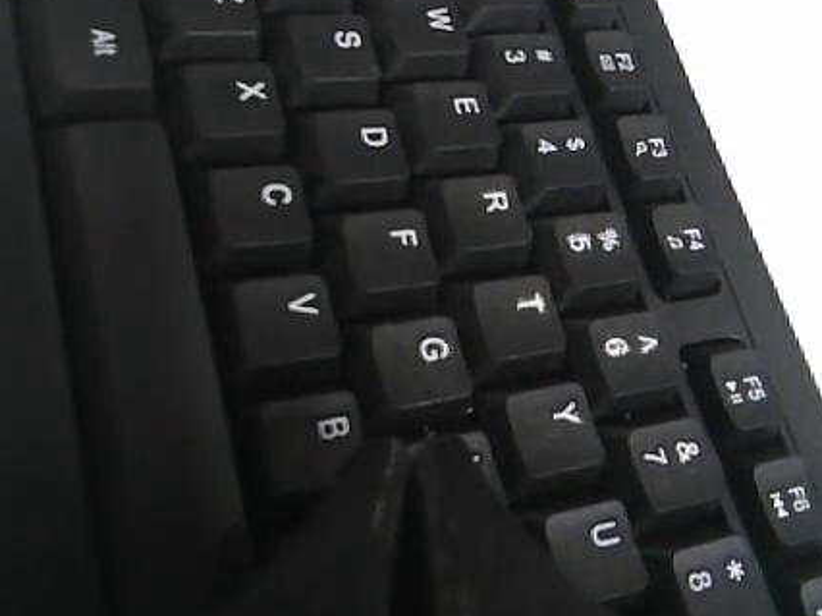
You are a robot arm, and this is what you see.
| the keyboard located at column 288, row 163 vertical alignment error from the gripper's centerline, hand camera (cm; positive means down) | -3.9 |
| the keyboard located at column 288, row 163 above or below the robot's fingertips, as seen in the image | above |
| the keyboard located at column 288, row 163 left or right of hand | left |
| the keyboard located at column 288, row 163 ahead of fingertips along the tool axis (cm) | 4.9 |
